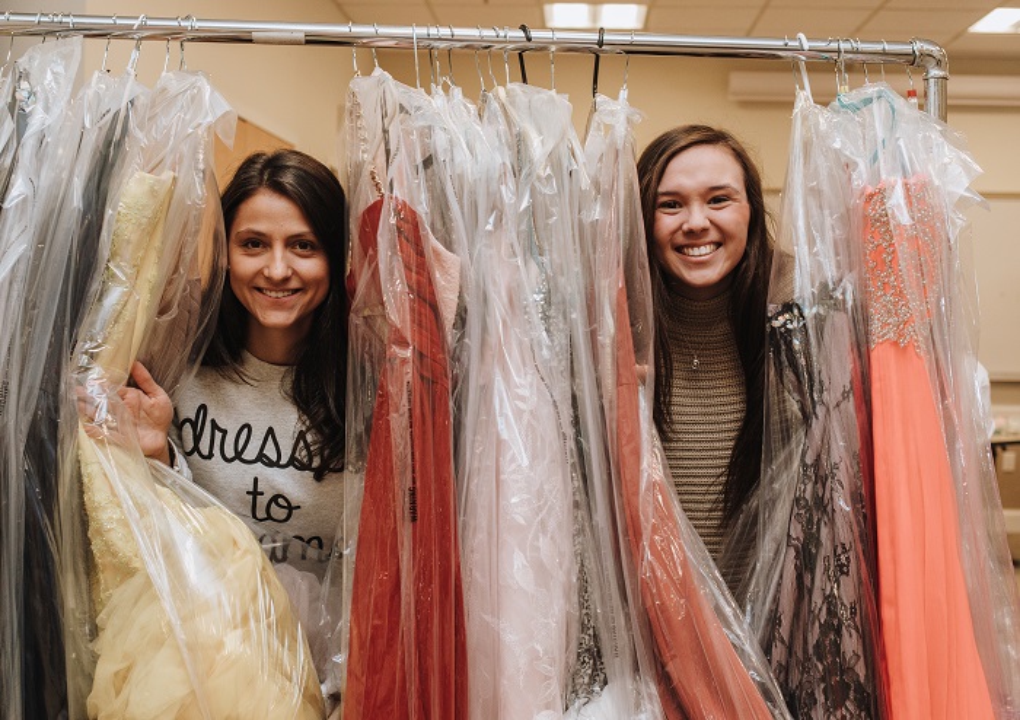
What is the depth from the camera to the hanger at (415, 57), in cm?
102.3
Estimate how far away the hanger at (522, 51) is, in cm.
103.8
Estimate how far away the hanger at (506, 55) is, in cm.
105.0
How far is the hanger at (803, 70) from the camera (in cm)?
105.9
